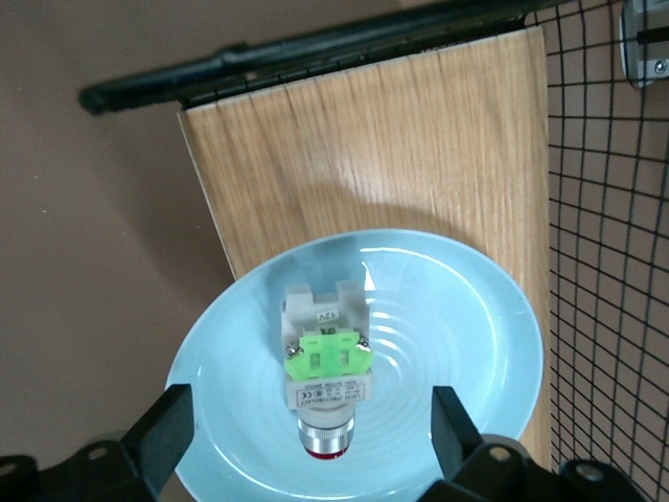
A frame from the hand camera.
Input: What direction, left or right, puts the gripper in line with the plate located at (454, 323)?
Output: right
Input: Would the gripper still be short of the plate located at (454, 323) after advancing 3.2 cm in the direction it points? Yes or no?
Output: Yes.
